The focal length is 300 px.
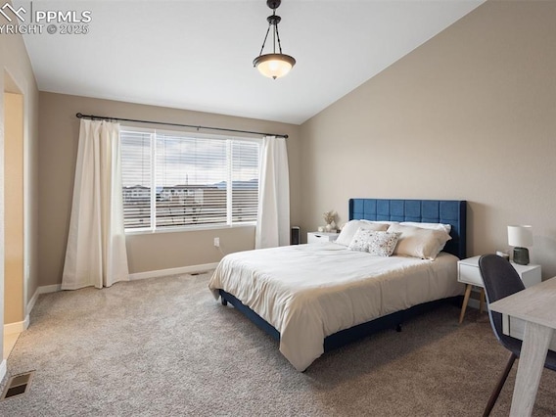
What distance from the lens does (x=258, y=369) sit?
2.16m

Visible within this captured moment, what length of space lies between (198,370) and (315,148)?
424 centimetres

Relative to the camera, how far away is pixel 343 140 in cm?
490

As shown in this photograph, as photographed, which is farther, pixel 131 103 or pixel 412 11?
pixel 131 103

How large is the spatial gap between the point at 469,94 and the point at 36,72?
491 centimetres

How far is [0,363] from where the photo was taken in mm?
2062

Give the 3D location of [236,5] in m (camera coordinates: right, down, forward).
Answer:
(-0.39, -1.92, 2.82)

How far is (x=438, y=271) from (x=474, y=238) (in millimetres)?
787

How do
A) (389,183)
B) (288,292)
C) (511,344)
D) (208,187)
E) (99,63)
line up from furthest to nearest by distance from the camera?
(208,187), (389,183), (99,63), (288,292), (511,344)

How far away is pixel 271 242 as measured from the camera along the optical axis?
17.7 feet

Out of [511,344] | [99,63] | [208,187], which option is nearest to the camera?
[511,344]

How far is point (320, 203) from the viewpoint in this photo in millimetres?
5424

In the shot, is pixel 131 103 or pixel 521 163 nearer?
pixel 521 163

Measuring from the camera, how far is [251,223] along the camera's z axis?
5405mm

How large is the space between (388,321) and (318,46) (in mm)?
3075

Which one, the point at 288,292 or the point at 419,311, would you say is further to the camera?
the point at 419,311

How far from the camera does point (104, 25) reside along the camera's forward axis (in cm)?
291

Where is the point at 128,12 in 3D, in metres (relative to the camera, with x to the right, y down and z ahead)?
(-1.38, -1.81, 2.77)

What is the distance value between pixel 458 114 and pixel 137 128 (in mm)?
4256

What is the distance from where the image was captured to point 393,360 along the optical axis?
2.24 meters

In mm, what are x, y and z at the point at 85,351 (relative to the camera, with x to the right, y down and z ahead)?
(-1559, 1163, 2437)

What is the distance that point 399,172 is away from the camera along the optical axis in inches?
159

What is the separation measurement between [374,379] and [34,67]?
455 cm
